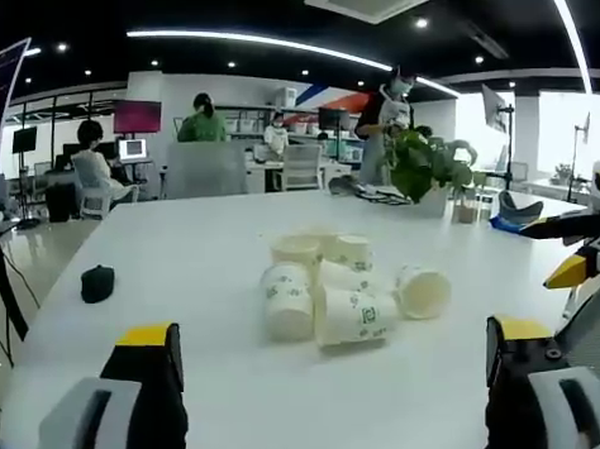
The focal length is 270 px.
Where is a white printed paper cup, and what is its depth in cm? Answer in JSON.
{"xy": [348, 251], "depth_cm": 39.2}
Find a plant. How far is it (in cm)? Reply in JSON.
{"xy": [422, 165], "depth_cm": 82.3}
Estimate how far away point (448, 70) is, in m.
4.979
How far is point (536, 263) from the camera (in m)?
0.475
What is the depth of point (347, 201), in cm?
112.4
